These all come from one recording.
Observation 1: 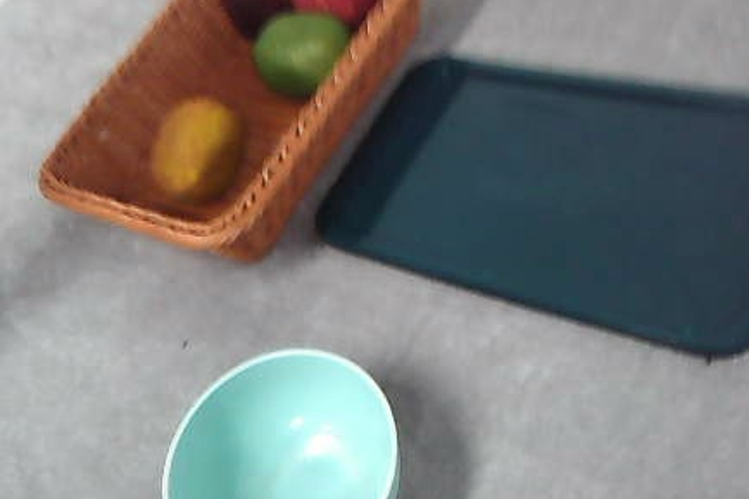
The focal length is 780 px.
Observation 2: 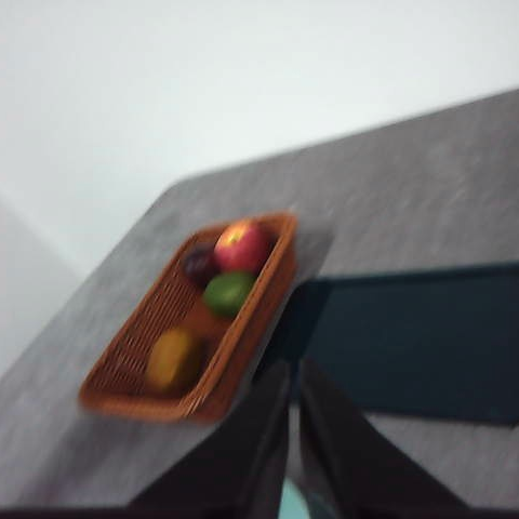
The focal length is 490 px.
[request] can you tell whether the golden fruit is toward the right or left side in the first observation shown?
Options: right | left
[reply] left
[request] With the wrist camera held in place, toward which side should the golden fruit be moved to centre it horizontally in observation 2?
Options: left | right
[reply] right
